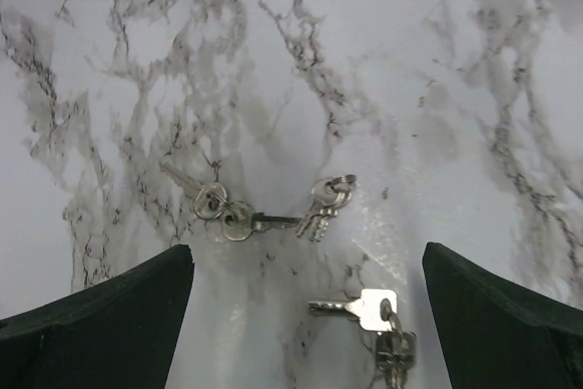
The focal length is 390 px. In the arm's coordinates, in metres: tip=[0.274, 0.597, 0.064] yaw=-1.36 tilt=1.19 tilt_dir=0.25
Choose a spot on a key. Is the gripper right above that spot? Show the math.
Key: pixel (364, 309)
Where the gripper would land: (318, 269)
Gap right in the image: about 0.021 m
Gap up in the image: about -0.019 m
Image right, in the arm's axes = (cos(yaw), sin(yaw)) = (cos(-1.36), sin(-1.36)) = (0.209, -0.978)
Image up, in the arm's axes = (-sin(yaw), cos(yaw)) = (0.978, 0.209)
Move = gap right * image right + gap up * image up = 0.021 * (0.209, -0.978) + (-0.019) * (0.978, 0.209) = (-0.014, -0.025) m
Target = tip + move = (0.274, 0.597) + (-0.014, -0.025) = (0.260, 0.572) m
Length of the move = sqrt((-0.014)^2 + (-0.025)^2) = 0.029 m
Lined up (within 0.02 m)? 0.029 >= 0.02, so no
